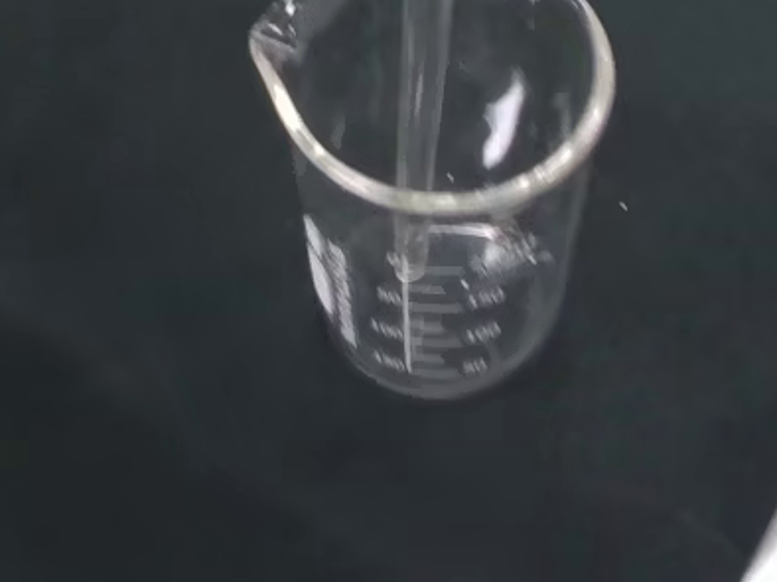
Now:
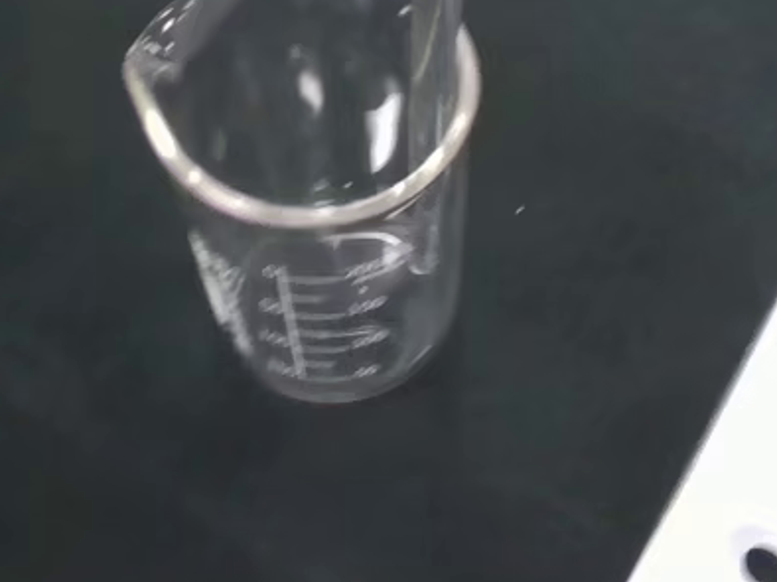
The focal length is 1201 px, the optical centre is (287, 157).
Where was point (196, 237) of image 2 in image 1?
[309, 222]
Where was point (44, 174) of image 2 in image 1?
[139, 160]
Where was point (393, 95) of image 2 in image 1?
[516, 86]
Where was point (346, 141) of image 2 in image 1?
[465, 130]
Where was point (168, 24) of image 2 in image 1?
[290, 7]
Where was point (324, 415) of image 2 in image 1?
[424, 410]
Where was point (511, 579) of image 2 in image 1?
out of view
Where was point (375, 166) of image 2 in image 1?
[493, 158]
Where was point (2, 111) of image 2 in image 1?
[97, 96]
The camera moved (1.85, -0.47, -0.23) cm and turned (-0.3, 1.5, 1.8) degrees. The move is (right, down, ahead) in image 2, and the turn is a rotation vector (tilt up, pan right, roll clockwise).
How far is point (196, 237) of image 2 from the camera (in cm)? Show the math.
Same point in image 1: (309, 222)
Lens distortion: small
Without the rotation = (309, 222) rotated by (0.3, -1.5, -1.8) degrees = (279, 215)
Shift in x = 279 - 196 = 83 px
Pixels from centre = 279 - 287 = -8 px
Depth = (focal length × move right - pixels from centre × move ahead) / shift = (1201 × 1.85 - (-8) × (-0.23)) / 83 = (2221.85 - 1.84) / 83 = 2220.01 / 83 = 26.7 cm
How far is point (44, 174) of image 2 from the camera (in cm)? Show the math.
Same point in image 1: (139, 160)
Lens distortion: small
Without the rotation = (139, 160) rotated by (0.3, -1.5, -1.8) degrees = (107, 159)
Shift in x = 107 - 44 = 63 px
Pixels from centre = 107 - 287 = -180 px
Depth = (focal length × move right - pixels from centre × move ahead) / shift = (1201 × 1.85 - (-180) × (-0.23)) / 63 = (2221.85 - 41.4) / 63 = 2180.45 / 63 = 34.6 cm
